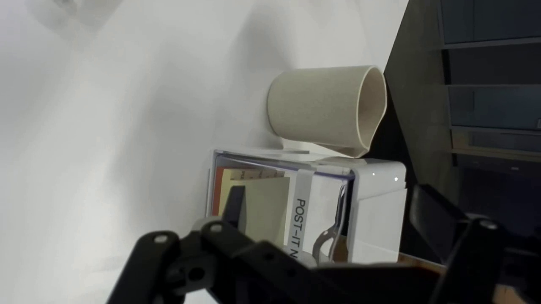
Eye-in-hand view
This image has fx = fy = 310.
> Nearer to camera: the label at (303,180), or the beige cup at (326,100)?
The label
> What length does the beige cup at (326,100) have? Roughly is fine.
123 mm
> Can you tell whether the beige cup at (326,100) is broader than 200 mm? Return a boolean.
False
